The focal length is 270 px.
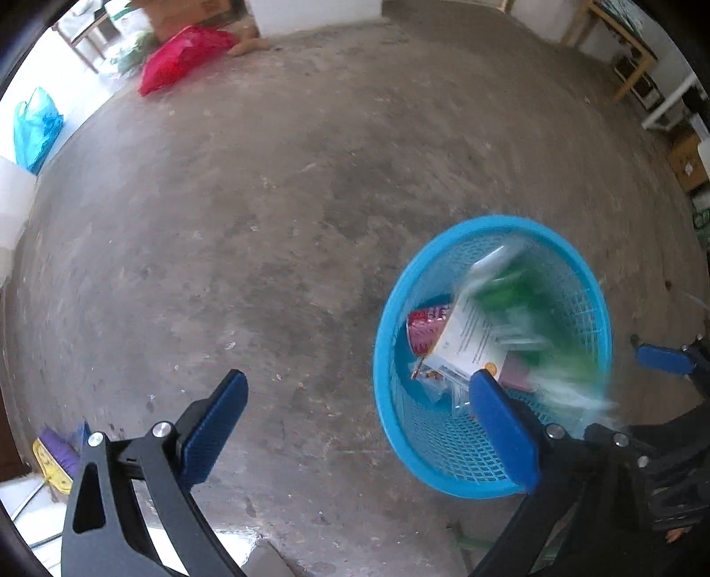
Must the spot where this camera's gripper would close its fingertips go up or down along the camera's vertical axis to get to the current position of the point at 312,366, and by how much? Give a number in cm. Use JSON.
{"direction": "down", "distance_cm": 7.1}

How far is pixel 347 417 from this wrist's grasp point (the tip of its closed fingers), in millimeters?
305

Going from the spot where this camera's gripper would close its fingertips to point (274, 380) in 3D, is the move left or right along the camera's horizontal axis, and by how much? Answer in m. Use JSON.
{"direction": "left", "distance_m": 0.128}

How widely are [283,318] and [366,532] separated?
1.380 feet

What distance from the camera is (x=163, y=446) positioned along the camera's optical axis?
0.055m

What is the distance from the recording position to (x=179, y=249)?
42.7cm

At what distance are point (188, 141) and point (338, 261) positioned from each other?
1.525 feet

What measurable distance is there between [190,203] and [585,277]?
24.58 inches

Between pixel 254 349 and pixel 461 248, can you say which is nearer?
pixel 461 248

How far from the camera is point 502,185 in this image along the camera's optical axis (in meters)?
0.439

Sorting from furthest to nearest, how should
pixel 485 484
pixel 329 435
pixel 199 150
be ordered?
pixel 199 150, pixel 329 435, pixel 485 484

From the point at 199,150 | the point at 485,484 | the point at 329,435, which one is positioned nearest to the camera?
the point at 485,484

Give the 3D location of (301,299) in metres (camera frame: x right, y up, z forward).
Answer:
(-0.084, -0.002, 0.419)

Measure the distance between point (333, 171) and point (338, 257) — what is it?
6.41 inches

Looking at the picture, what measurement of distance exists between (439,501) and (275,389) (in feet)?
1.139

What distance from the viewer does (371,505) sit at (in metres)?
0.370

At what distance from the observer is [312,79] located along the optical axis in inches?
18.92

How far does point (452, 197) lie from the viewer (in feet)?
1.440

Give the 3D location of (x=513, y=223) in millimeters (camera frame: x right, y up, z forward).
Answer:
(142, 67, 211)

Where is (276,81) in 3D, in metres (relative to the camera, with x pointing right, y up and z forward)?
(-0.190, 0.516, 0.481)

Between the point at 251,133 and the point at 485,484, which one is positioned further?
the point at 251,133

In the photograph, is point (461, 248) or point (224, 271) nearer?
point (461, 248)

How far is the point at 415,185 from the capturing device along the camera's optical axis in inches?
17.44

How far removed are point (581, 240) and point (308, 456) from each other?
663mm

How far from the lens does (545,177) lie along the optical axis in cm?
44.0

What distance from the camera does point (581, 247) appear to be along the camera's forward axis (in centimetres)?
41.1

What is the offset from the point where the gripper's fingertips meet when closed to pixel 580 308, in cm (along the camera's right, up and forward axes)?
(24.9, 2.3, 9.6)
